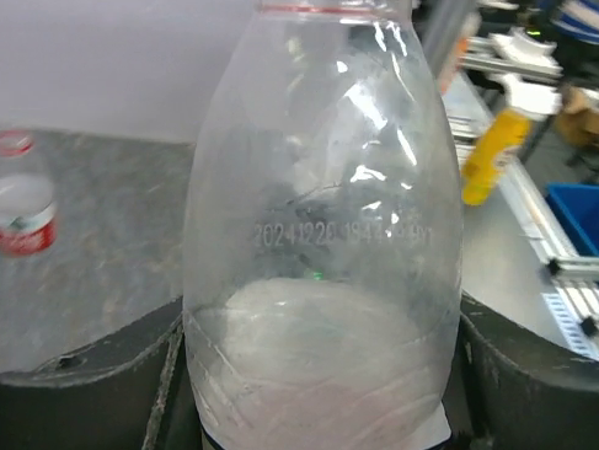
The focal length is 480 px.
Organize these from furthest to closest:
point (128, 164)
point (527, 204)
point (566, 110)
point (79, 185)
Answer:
point (566, 110)
point (527, 204)
point (128, 164)
point (79, 185)

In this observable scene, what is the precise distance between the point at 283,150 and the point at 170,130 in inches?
30.22

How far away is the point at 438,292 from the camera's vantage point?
0.085m

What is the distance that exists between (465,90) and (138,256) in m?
0.869

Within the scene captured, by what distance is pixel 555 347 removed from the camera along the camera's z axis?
8.3 centimetres

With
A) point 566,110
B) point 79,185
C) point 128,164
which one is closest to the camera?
point 79,185

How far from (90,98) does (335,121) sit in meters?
0.767

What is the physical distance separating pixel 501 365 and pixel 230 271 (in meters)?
0.046

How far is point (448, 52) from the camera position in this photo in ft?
2.438

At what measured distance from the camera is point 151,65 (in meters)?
0.724

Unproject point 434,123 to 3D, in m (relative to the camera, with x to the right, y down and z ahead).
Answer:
(0.024, -0.018, 0.082)

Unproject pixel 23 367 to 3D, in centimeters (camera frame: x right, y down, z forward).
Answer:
(-27.3, 14.1, 49.6)

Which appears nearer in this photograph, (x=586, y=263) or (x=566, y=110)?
(x=586, y=263)

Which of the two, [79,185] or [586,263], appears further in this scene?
[586,263]

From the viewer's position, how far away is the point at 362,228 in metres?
0.075

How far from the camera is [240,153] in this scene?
3.11 inches

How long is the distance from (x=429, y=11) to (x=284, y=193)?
0.752m

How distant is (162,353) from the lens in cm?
8.5

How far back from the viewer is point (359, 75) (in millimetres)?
75

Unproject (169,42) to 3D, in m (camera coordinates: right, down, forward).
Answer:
(-0.189, -0.266, 0.703)

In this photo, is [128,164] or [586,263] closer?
[128,164]

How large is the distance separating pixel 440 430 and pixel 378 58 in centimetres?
7.0

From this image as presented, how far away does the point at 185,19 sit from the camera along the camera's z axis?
68.2cm
